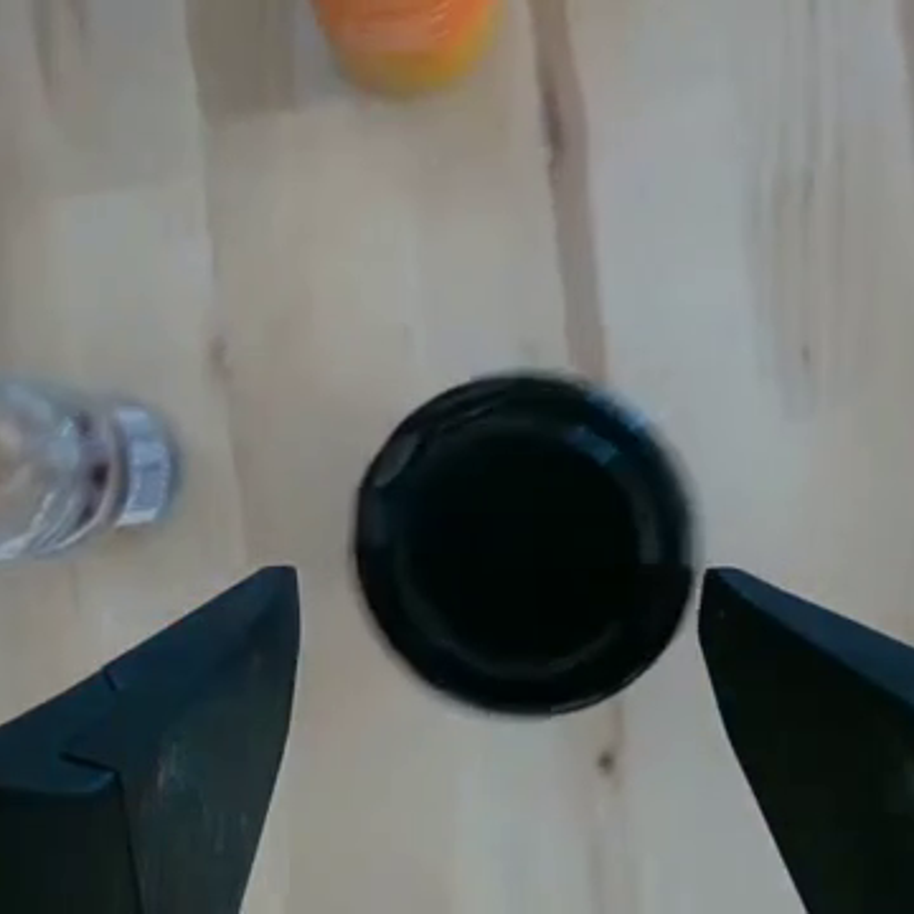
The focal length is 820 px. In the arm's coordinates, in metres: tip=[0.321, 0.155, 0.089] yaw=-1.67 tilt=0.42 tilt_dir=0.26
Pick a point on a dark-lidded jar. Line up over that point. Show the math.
Dark-lidded jar: pixel (524, 539)
Spot straight below the gripper: (504, 599)
Gap right in the picture ≈ 0.002 m
Gap up in the picture ≈ 0.008 m
Picture right, in the arm's axes = (cos(yaw), sin(yaw)) = (cos(-1.67), sin(-1.67)) = (-0.099, -0.995)
Picture up, in the arm's axes = (-sin(yaw), cos(yaw)) = (0.995, -0.099)
Move = gap right × picture right + gap up × picture up = 0.002 × (-0.099, -0.995) + 0.008 × (0.995, -0.099) = (0.008, -0.003) m
Target = tip + move = (0.321, 0.155) + (0.008, -0.003) = (0.329, 0.152) m
Length of the move = √(0.008² + (-0.003)²) = 0.009 m
Lined up already (within 0.02 m)? 0.009 < 0.02, so yes
